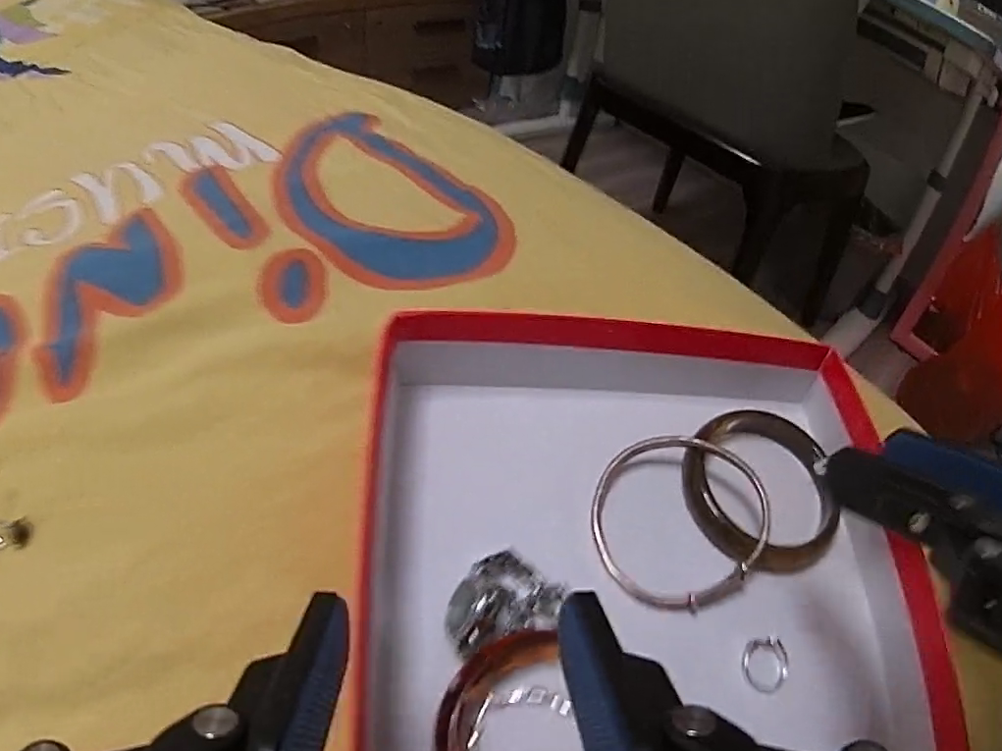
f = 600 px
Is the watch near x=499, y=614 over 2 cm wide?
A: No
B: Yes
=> B
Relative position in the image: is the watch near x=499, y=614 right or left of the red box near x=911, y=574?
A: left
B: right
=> A
